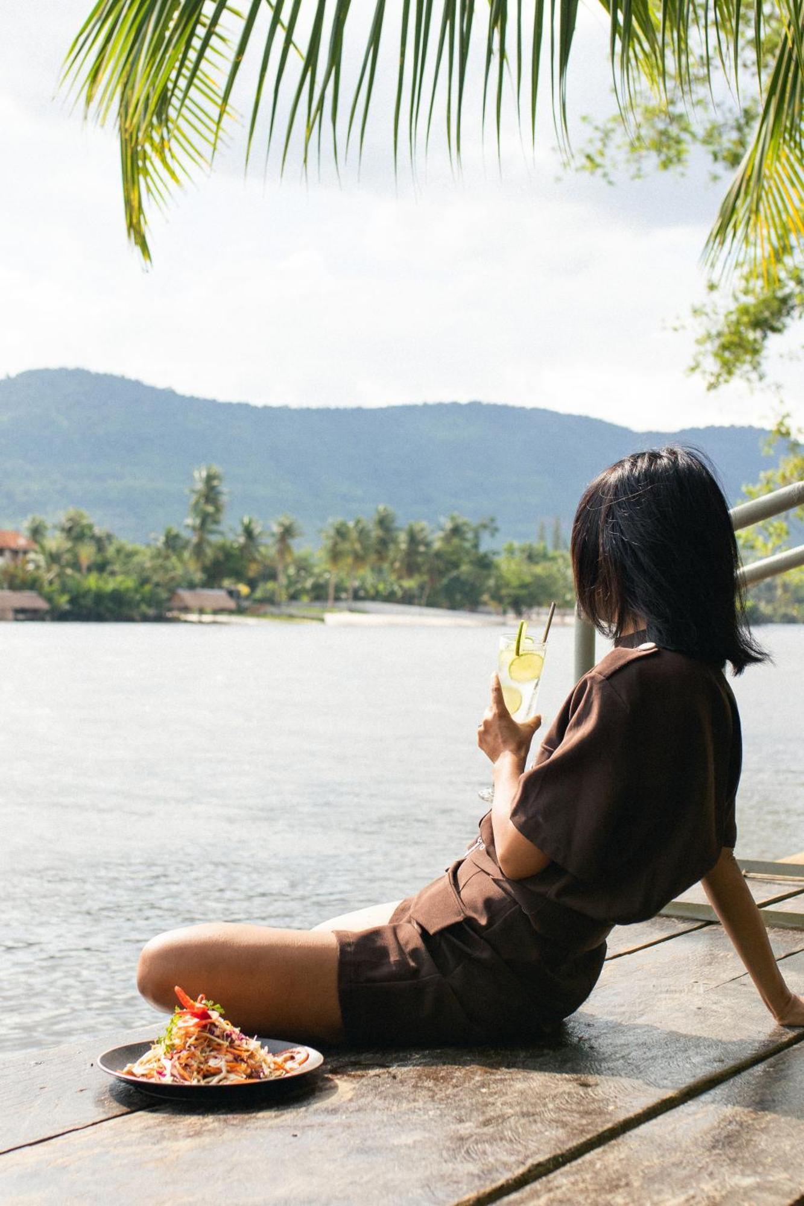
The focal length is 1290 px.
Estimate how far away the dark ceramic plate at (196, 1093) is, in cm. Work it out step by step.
Endpoints: (97, 1065), (324, 1062)
Physical size ≈ 36.5 cm
Size in the image = √((324 - 97)² + (1065 - 1062)²) = 227 px
Depth = focal length × physical size / size in the image = 1290 × 36.5 / 227 = 207.4 cm
